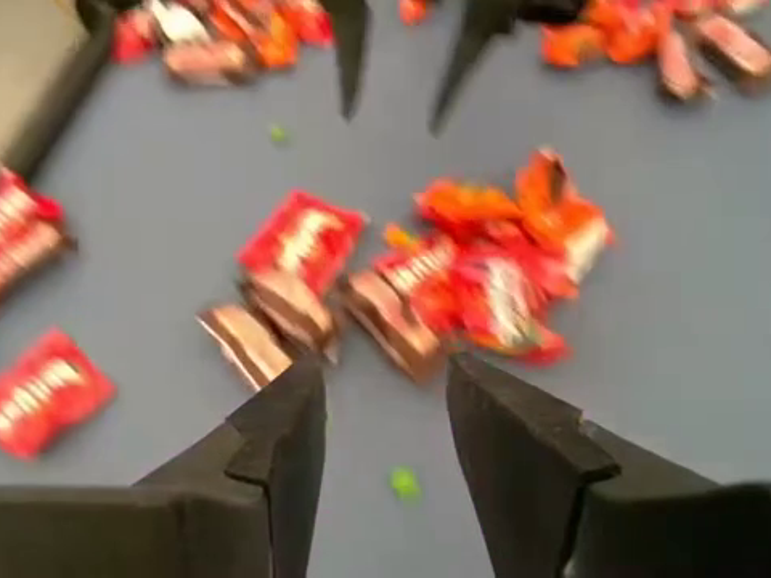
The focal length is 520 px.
how far ahead of the gripper tips is the dark brown candy bar at (252, 350) along its axis
Options: 37.1 cm | 113.3 cm | 21.3 cm | 64.8 cm
Answer: 21.3 cm
Left/right offset of the dark brown candy bar at (252, 350) with respect to the end effector?
Options: right: 6.6 cm | left: 6.6 cm
Answer: left: 6.6 cm
